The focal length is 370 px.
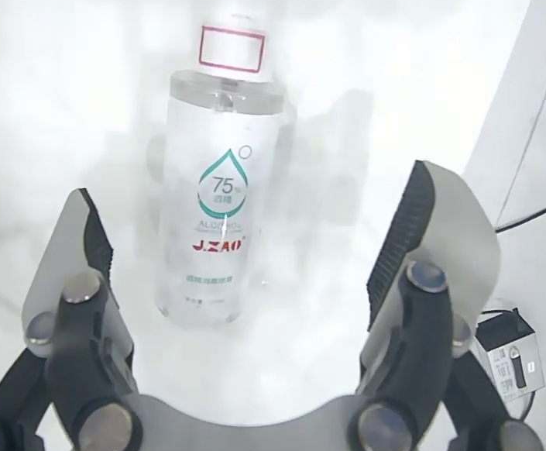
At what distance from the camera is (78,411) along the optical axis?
6.8 cm

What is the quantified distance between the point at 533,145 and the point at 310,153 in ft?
2.831

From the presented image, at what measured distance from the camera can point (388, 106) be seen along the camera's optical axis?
6.00 inches

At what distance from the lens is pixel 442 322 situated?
0.075 metres

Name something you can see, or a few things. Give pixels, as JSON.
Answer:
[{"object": "clear bottle", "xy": [217, 139]}]

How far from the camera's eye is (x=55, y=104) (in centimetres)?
14.2

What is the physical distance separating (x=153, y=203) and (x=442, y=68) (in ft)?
0.452

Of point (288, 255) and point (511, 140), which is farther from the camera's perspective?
point (511, 140)

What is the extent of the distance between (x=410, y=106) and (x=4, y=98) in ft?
0.551

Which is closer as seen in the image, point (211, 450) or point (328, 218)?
point (211, 450)

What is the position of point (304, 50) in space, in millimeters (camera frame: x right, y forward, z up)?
(12, 138, 66)

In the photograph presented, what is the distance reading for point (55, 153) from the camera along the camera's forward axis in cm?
15.2

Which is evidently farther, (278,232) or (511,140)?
(511,140)

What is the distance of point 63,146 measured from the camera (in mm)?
151

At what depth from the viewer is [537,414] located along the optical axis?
51.04 inches

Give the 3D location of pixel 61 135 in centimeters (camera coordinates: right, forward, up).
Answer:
(-8.9, 14.8, 3.5)

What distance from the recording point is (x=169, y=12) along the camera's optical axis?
0.418ft

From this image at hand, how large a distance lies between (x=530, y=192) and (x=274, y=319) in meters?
0.891
